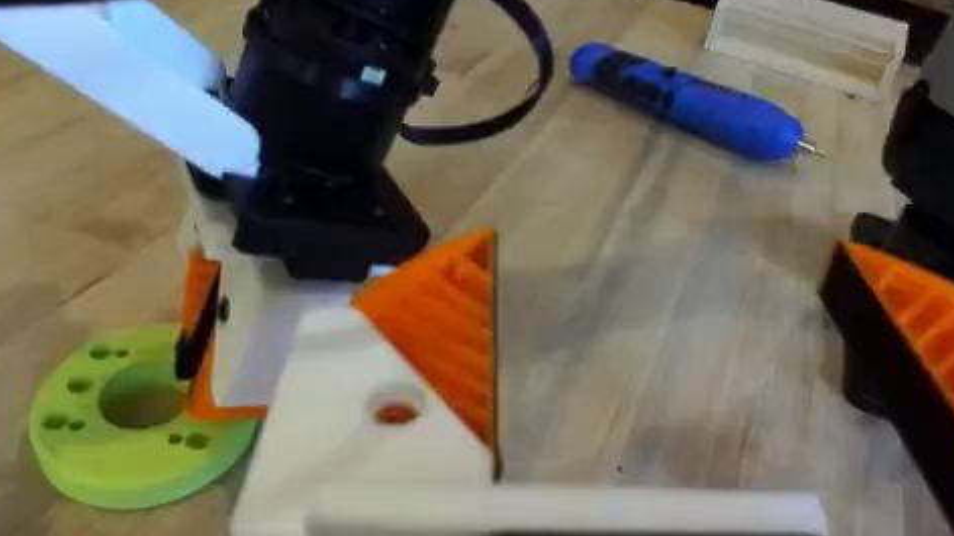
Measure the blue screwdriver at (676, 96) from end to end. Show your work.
Real size ≈ 22.7 cm
Endpoints: (572, 55), (822, 155)
Size in the image = sqrt((822 - 572)^2 + (155 - 55)^2) = 269 px
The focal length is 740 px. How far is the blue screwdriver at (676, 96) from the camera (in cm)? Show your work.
Depth = focal length * real size / size in the image = 740 * 22.7 / 269 = 62.4 cm
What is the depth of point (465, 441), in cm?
10.8
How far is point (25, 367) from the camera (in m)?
0.333
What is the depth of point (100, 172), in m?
0.455
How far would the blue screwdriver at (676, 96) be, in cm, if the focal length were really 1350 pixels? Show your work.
Depth = focal length * real size / size in the image = 1350 * 22.7 / 269 = 113.9 cm
